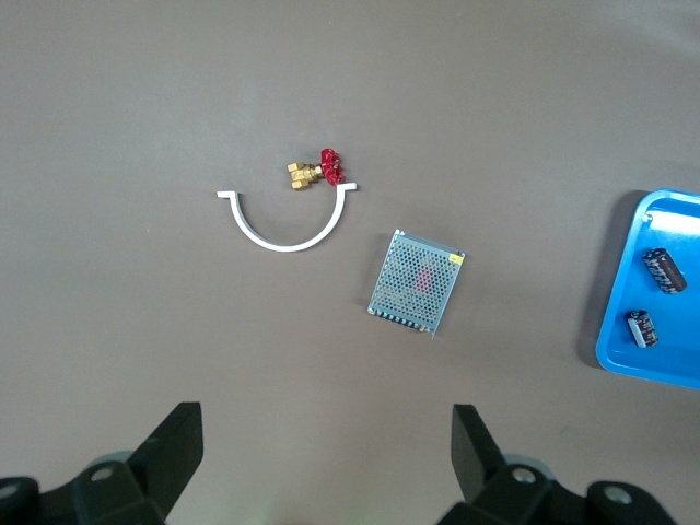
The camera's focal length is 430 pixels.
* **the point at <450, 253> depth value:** 58.1 centimetres
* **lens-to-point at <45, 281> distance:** 65.6 centimetres
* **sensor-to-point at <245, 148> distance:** 61.5 centimetres
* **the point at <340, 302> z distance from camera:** 63.9 centimetres
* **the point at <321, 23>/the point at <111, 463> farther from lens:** the point at <321, 23>
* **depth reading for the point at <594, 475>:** 65.4 centimetres
